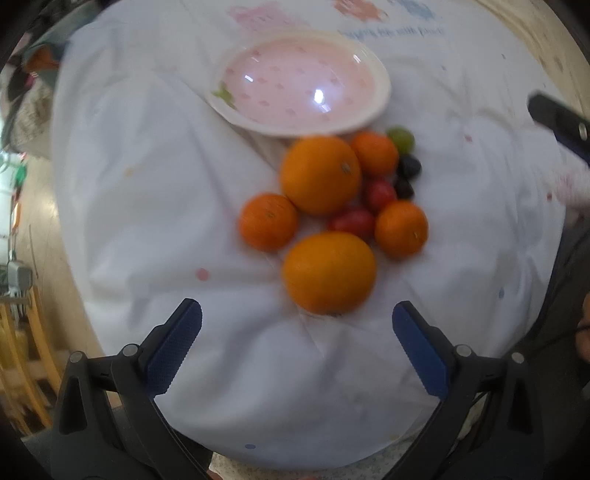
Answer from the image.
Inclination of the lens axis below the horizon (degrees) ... 78 deg
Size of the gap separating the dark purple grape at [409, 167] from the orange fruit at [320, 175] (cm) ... 4.9 centimetres
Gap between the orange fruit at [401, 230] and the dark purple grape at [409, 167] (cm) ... 3.6 centimetres
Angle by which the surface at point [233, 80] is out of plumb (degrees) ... 62 deg
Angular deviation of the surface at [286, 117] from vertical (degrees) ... 82 deg
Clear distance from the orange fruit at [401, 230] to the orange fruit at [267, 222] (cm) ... 5.6 centimetres
